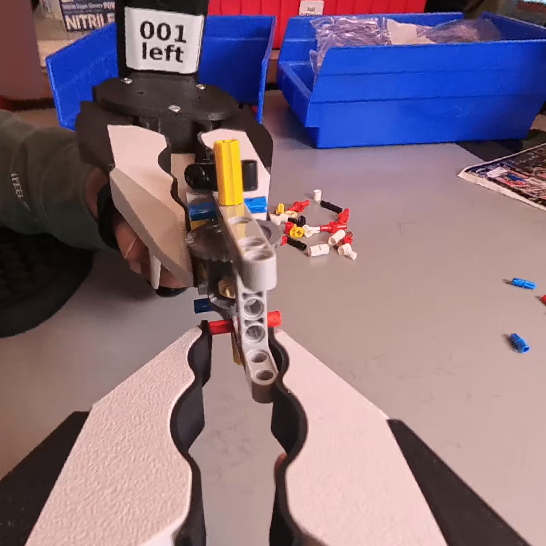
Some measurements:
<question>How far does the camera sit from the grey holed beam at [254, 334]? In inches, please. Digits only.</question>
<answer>4.7</answer>
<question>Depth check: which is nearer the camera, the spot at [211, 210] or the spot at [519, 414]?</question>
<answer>spot at [211, 210]</answer>
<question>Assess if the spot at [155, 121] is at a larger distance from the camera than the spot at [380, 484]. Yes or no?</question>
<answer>Yes</answer>
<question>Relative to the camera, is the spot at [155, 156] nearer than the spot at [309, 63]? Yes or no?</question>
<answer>Yes</answer>
